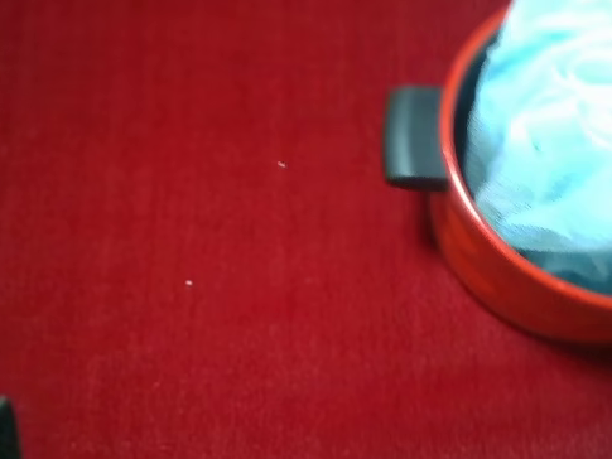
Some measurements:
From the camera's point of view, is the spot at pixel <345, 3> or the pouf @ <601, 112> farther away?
spot at pixel <345, 3>
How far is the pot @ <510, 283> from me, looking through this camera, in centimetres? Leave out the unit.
31.1
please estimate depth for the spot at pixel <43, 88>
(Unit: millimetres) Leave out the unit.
399
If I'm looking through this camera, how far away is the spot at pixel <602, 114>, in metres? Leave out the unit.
0.270
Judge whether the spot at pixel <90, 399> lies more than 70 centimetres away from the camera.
No
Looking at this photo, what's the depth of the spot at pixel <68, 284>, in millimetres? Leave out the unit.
361
